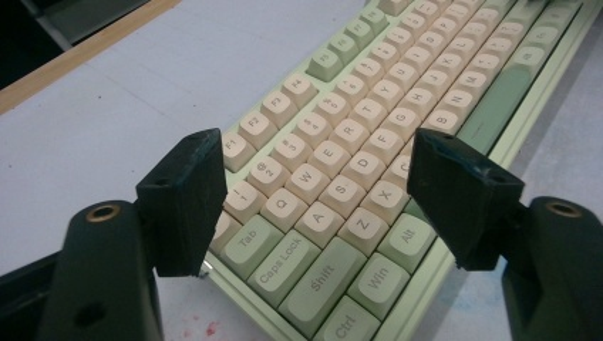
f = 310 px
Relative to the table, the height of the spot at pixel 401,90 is 2.9 centimetres.
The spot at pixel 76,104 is 0.0 centimetres above the table.
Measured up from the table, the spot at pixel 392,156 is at 2.7 centimetres.
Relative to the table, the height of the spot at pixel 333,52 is 3.8 centimetres.
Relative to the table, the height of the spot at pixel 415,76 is 2.8 centimetres.
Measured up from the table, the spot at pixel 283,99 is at 3.8 centimetres.
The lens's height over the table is 16.1 centimetres.
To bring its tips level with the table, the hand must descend 7.6 centimetres.
